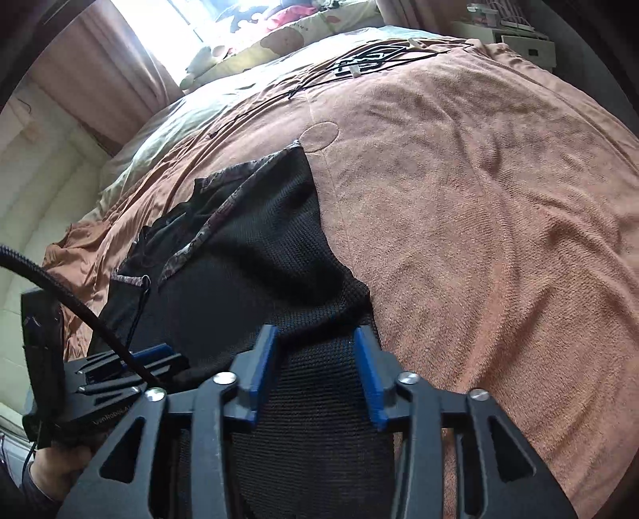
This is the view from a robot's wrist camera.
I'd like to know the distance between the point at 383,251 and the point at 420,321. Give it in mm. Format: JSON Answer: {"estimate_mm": 57}
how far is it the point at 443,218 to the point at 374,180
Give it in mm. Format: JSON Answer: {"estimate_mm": 70}
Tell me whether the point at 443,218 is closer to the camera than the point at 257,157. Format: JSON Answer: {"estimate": true}
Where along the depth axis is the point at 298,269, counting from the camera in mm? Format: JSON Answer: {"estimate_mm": 179}
